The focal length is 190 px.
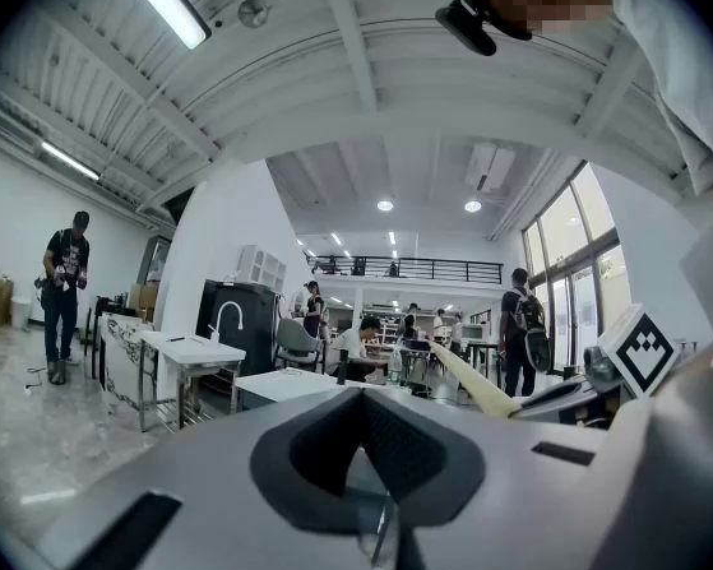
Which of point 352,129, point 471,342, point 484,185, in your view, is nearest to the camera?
point 352,129

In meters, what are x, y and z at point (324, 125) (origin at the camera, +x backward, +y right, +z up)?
(-1.388, -0.271, 1.369)

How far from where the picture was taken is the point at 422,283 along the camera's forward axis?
6.605 metres

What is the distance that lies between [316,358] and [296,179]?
22.206 ft

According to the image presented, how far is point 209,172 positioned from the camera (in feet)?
5.864

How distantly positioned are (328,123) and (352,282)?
19.344 feet

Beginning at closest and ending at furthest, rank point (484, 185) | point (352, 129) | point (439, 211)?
point (352, 129) → point (484, 185) → point (439, 211)

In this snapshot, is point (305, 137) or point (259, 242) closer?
point (305, 137)

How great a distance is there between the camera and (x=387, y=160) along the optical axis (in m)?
5.222

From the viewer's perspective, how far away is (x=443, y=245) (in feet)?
22.919

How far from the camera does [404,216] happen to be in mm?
6987

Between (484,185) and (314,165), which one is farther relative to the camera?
(314,165)

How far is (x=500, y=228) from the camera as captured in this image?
5620 millimetres

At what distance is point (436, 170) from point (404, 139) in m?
1.327

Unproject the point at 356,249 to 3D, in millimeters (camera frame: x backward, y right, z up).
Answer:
(-8053, -1, 1513)

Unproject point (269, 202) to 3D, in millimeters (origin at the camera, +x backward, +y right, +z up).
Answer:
(-3407, -1663, 1615)

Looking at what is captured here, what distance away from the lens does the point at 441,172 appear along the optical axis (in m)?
5.102

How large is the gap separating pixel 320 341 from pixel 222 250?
2.023 metres

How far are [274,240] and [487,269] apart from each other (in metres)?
7.025

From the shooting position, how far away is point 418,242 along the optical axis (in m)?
7.253

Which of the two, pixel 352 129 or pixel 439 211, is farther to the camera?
pixel 439 211

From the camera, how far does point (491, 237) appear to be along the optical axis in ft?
20.449

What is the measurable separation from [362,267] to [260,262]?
15.639ft
